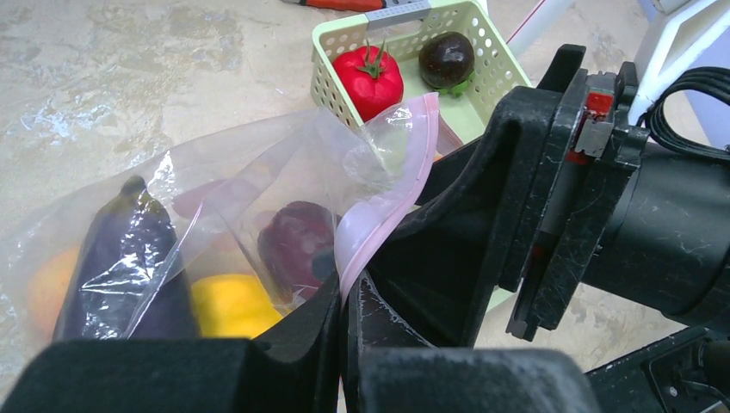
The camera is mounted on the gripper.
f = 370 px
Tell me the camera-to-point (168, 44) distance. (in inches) 14.8 inches
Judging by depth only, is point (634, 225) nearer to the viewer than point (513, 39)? Yes
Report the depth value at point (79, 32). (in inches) 13.9 inches
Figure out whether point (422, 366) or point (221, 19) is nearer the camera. Point (422, 366)
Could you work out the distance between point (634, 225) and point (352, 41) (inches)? 12.8 inches
